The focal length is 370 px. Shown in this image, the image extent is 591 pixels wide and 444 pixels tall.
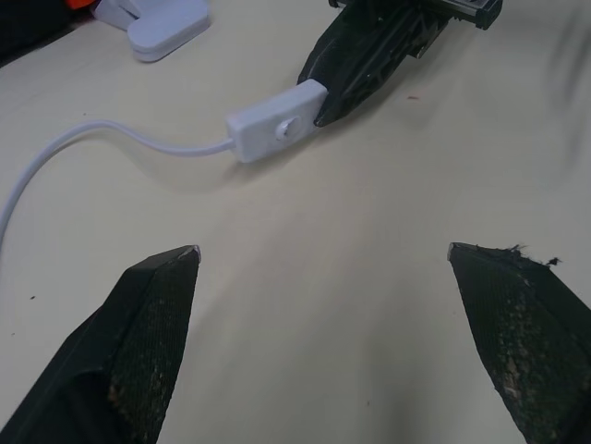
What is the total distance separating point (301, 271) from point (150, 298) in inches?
4.26

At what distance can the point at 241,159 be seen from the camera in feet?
0.624

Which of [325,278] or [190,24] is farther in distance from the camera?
[190,24]

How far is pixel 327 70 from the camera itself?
19.0cm

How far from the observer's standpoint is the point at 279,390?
14.0 cm

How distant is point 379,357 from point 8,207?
0.217m

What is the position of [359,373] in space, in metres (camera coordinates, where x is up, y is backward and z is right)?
(-0.059, -0.143, 0.025)

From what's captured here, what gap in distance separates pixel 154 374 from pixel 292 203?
133 mm

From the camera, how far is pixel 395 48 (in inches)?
7.40

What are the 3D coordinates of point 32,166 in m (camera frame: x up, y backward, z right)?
(0.036, -0.223, -0.163)

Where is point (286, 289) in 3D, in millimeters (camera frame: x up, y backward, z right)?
(-30, -169, -4)

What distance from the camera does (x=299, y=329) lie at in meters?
0.157

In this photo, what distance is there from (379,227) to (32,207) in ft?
0.642

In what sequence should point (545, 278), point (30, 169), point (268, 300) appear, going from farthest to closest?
1. point (30, 169)
2. point (268, 300)
3. point (545, 278)

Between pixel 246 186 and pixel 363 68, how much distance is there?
8.7cm

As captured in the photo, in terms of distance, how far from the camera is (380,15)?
0.188 m

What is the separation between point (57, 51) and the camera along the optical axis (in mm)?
300

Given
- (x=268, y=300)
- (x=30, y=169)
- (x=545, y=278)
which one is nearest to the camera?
(x=545, y=278)

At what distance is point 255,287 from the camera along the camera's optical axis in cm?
17.0

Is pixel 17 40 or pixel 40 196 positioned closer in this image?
pixel 40 196

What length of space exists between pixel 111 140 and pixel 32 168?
0.050 metres

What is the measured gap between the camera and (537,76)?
235 millimetres

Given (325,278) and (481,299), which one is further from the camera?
(325,278)
